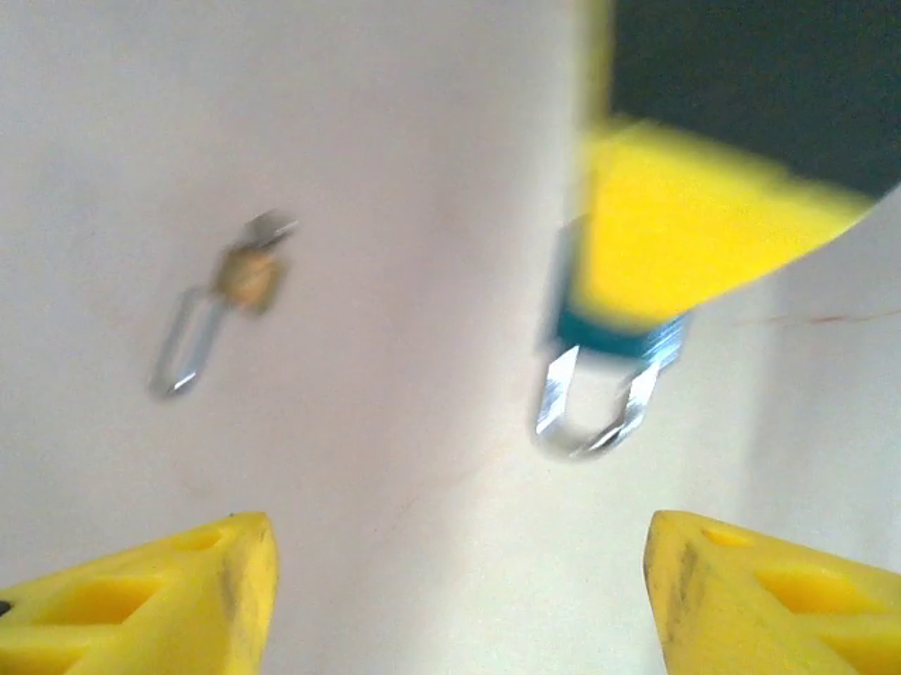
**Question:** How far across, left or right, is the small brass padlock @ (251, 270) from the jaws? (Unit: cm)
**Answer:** 9.2 centimetres left.

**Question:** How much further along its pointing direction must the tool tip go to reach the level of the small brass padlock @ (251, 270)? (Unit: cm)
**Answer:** 16.6 centimetres.

